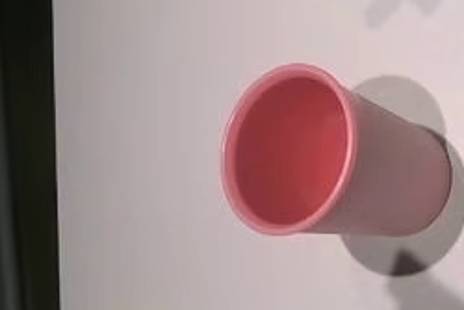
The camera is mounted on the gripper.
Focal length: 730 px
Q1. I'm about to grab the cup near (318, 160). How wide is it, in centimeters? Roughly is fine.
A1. ~6 cm

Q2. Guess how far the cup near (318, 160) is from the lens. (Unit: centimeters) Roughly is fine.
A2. ~33 cm

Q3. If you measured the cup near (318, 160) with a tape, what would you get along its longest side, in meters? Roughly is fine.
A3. ~0.10 m

